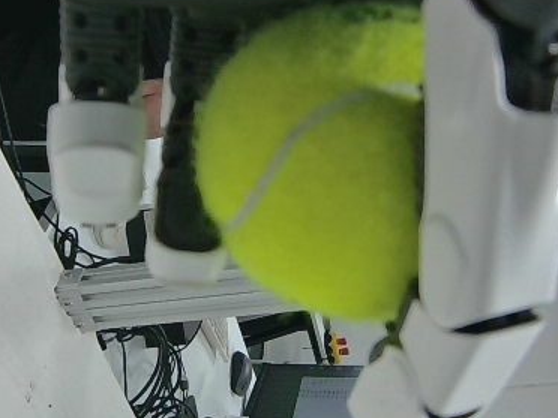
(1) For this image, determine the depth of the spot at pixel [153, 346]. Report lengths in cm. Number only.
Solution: 103.8
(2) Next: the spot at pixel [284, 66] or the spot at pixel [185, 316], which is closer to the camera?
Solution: spot at pixel [284, 66]
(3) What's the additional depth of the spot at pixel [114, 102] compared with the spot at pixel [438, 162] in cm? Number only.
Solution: 3.8
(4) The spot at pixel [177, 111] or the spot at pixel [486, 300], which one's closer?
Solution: spot at pixel [486, 300]
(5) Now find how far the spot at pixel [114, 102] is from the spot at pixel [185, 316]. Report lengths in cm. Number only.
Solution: 57.9
